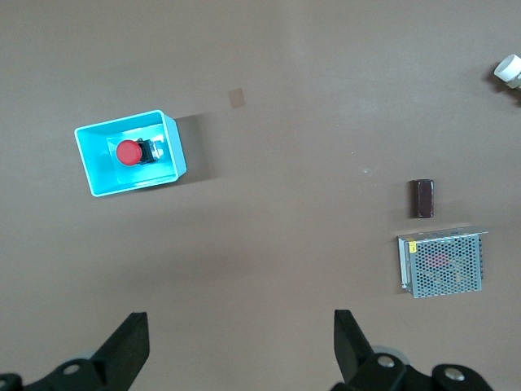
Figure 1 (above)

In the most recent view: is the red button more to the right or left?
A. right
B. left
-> B
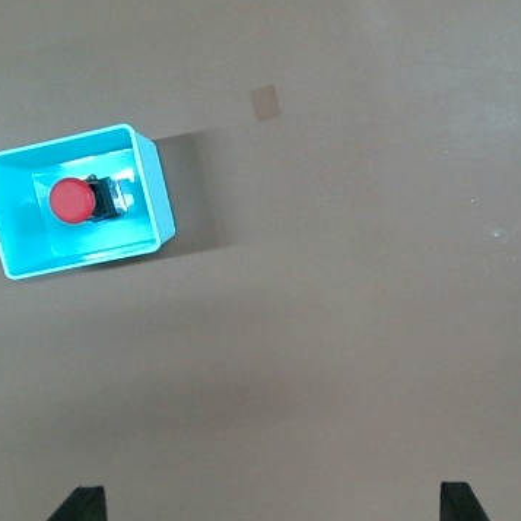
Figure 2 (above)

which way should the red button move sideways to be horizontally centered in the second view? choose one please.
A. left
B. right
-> B
